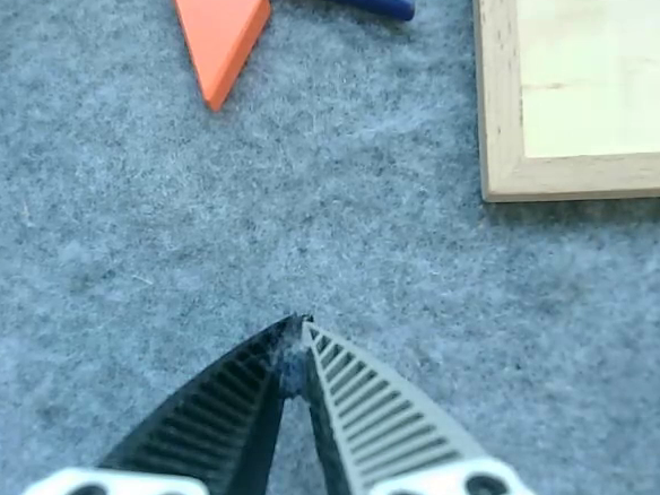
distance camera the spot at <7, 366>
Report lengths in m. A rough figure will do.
0.14 meters.

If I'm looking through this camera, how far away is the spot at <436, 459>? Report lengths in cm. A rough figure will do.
8 centimeters.

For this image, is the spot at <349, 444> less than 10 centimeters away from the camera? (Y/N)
Y.

